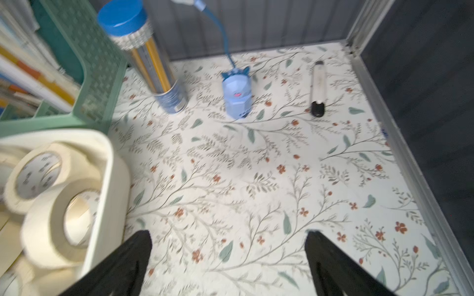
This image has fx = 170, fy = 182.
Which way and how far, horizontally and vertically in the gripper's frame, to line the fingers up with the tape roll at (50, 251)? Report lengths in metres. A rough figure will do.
0.24 metres left / 0.13 metres down

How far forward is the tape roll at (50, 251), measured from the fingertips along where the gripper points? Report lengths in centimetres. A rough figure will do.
~7 centimetres

